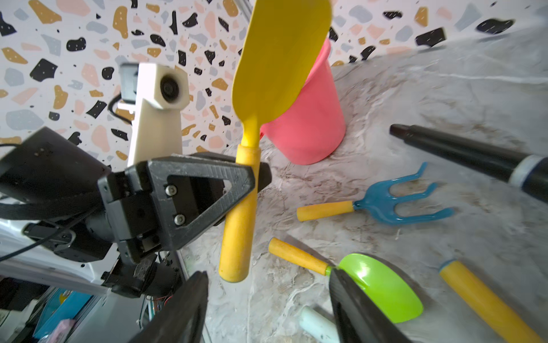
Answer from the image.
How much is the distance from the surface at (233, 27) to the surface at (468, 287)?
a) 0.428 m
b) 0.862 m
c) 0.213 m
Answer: b)
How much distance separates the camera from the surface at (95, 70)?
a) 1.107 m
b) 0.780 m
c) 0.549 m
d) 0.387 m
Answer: c)
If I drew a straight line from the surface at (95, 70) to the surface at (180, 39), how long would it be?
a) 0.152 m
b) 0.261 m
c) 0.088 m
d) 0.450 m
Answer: b)
